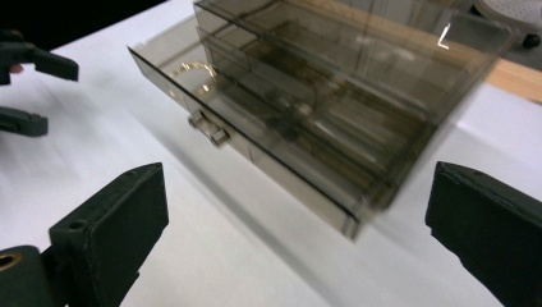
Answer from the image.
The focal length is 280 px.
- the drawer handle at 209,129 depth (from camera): 186 mm
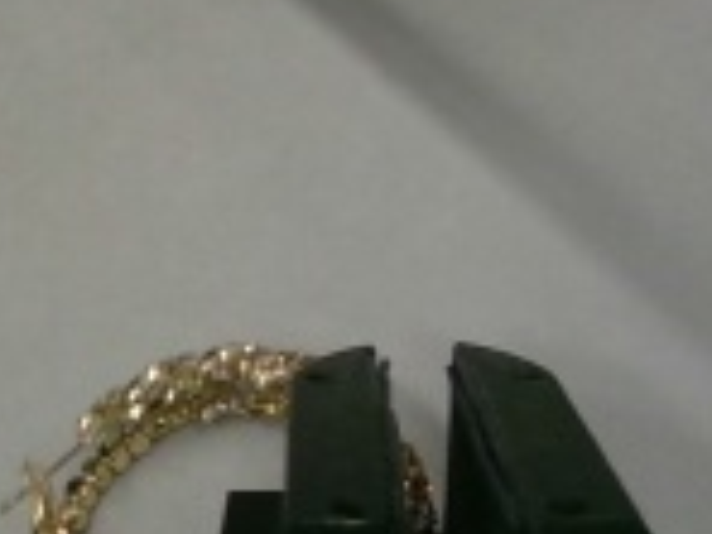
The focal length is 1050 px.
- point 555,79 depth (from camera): 145 mm
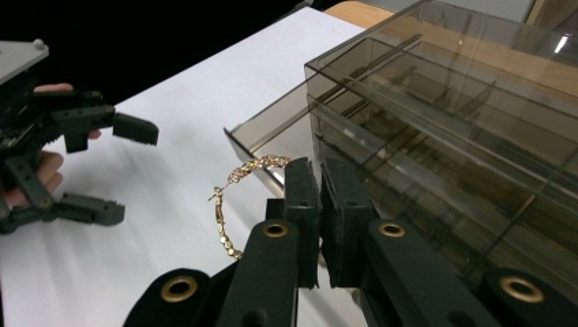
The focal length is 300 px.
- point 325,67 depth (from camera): 212 mm
